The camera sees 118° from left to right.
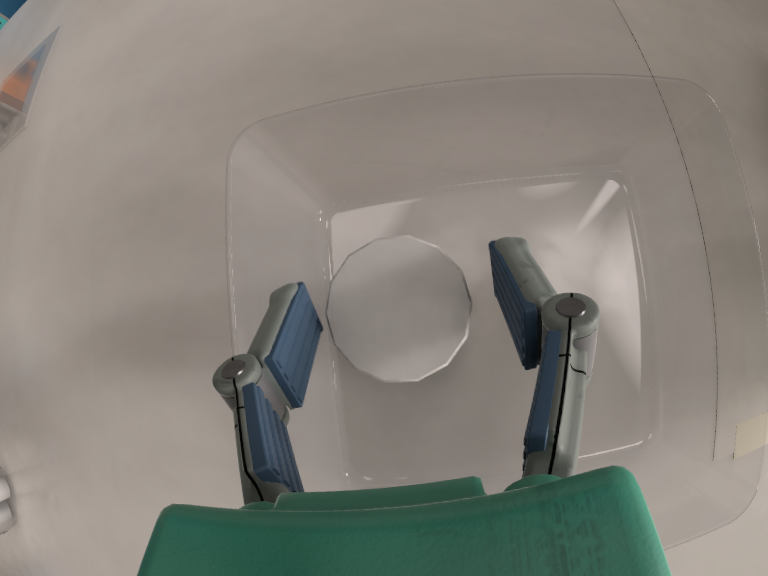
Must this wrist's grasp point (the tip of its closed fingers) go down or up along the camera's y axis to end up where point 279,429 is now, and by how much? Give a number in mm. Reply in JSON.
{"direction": "down", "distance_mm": 33}

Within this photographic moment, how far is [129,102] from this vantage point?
252mm

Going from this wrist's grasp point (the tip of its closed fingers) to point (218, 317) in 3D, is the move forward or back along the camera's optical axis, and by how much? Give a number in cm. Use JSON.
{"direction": "forward", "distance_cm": 8.9}

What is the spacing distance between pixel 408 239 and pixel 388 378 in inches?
1.98

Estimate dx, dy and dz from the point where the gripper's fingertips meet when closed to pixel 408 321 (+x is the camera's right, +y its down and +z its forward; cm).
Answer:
(0.3, 0.7, 0.5)

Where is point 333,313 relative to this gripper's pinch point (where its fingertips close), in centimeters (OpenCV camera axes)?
(-2.4, 0.5, 1.0)

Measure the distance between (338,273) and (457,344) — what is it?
0.164 ft

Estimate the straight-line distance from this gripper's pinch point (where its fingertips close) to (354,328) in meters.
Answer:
0.021

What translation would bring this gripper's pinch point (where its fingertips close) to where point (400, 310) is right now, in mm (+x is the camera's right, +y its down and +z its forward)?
(0, 3, 5)

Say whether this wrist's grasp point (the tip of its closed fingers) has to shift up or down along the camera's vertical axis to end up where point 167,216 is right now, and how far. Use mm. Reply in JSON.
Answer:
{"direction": "up", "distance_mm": 55}

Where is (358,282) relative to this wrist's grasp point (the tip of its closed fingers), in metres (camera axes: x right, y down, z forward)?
(-0.015, -0.007, 0.009)

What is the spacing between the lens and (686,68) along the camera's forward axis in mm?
173

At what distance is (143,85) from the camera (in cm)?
25.1

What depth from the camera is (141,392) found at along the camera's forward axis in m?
0.223

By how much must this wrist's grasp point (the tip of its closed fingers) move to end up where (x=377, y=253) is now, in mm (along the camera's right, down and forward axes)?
(-8, -17, 9)

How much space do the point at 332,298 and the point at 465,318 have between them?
49 millimetres

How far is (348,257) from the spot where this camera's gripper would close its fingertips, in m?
0.027

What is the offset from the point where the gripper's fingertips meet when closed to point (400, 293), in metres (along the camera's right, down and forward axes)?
(0.000, -0.003, 0.006)

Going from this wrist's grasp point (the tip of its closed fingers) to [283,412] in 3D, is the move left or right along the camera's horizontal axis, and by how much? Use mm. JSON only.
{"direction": "left", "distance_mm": 36}

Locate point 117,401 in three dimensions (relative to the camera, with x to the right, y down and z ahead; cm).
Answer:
(-20.5, 8.7, 22.8)
